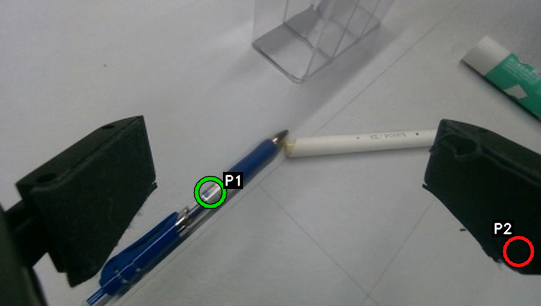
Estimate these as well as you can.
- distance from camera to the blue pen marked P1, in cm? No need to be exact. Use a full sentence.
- In camera coordinates, the blue pen marked P1 has a depth of 17 cm.
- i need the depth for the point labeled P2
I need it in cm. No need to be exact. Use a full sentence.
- The z-distance from the camera to the point labeled P2 is 6 cm.
